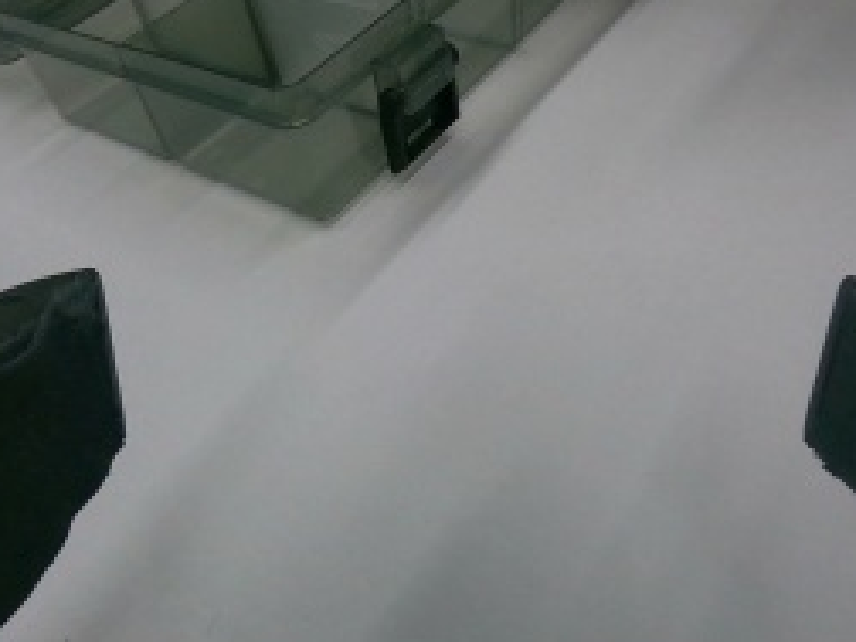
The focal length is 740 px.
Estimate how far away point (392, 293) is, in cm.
17.6
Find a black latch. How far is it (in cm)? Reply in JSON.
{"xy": [419, 100], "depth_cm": 18.6}
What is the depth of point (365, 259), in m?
0.186
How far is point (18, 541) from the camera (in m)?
0.073
